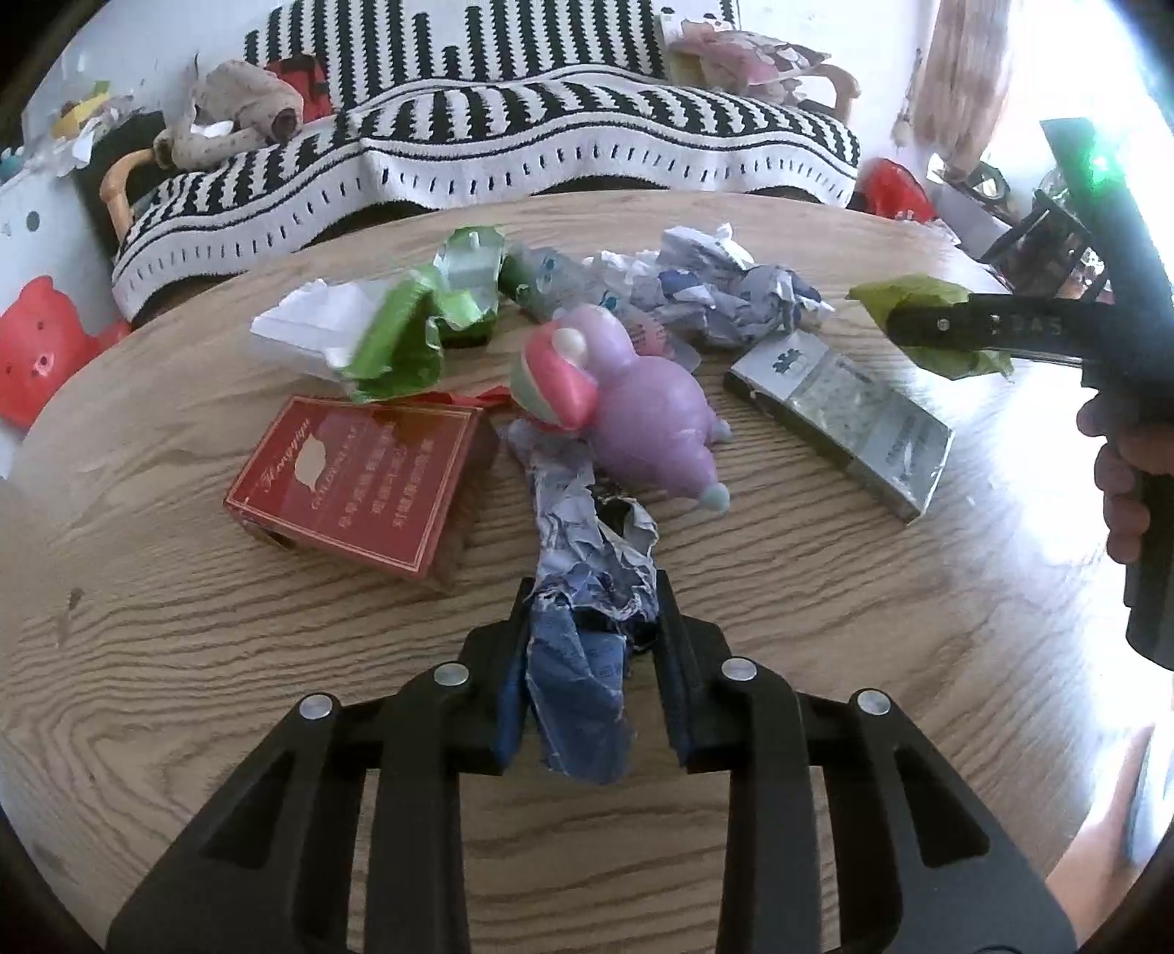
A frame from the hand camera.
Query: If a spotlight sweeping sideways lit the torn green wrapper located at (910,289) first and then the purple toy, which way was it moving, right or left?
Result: left
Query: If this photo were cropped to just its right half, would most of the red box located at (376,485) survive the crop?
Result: no
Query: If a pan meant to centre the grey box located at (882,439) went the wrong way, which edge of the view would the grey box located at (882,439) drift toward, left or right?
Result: right
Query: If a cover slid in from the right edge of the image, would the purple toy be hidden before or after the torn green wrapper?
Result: after
